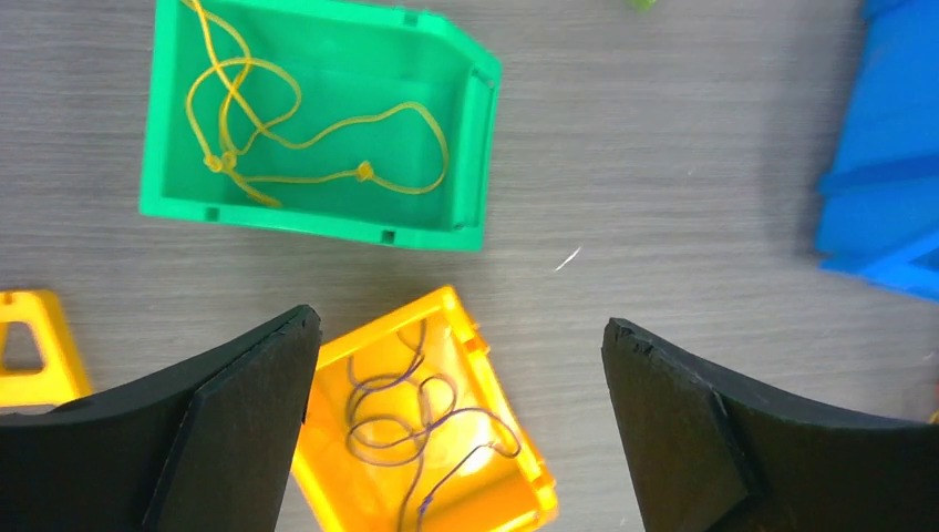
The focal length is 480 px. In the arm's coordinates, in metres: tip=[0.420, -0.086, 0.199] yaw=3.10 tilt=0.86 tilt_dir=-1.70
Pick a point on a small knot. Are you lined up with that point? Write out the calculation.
Small knot: at (363, 172)
Spot straight below the gripper: (440, 299)
Gap right in the image ≈ -0.046 m
Gap up in the image ≈ 0.078 m
Image right, in the arm's axes = (cos(yaw), sin(yaw)) = (cos(3.10), sin(3.10)) = (-0.999, 0.042)
Image up, in the arm's axes = (-sin(yaw), cos(yaw)) = (-0.042, -0.999)
Move = gap right × image right + gap up × image up = -0.046 × (-0.999, 0.042) + 0.078 × (-0.042, -0.999) = (0.043, -0.080) m
Goal = tip + move = (0.420, -0.086) + (0.043, -0.080) = (0.463, -0.166) m
Length of the move = √(0.043² + (-0.080)²) = 0.091 m
Lined up (within 0.02 m)? 0.091 ≥ 0.02, so no
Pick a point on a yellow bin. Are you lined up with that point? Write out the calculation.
Yellow bin: at (419, 459)
Spot straight below the gripper: (440, 299)
Gap right in the image ≈ -0.010 m
Gap up in the image ≈ -0.119 m
Image right, in the arm's axes = (cos(yaw), sin(yaw)) = (cos(3.10), sin(3.10)) = (-0.999, 0.042)
Image up, in the arm's axes = (-sin(yaw), cos(yaw)) = (-0.042, -0.999)
Move = gap right × image right + gap up × image up = -0.010 × (-0.999, 0.042) + (-0.119) × (-0.042, -0.999) = (0.015, 0.118) m
Goal = tip + move = (0.420, -0.086) + (0.015, 0.118) = (0.435, 0.032) m
Length of the move = √(0.015² + 0.118²) = 0.119 m
Lined up (within 0.02 m)? 0.119 ≥ 0.02, so no
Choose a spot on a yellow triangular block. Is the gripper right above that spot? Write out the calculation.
Yellow triangular block: at (53, 385)
Spot straight below the gripper: (440, 299)
Gap right in the image ≈ -0.238 m
Gap up in the image ≈ -0.058 m
Image right, in the arm's axes = (cos(yaw), sin(yaw)) = (cos(3.10), sin(3.10)) = (-0.999, 0.042)
Image up, in the arm's axes = (-sin(yaw), cos(yaw)) = (-0.042, -0.999)
Move = gap right × image right + gap up × image up = -0.238 × (-0.999, 0.042) + (-0.058) × (-0.042, -0.999) = (0.240, 0.048) m
Goal = tip + move = (0.420, -0.086) + (0.240, 0.048) = (0.660, -0.038) m
Length of the move = √(0.240² + 0.048²) = 0.245 m
Lined up (within 0.02 m)? 0.245 ≥ 0.02, so no
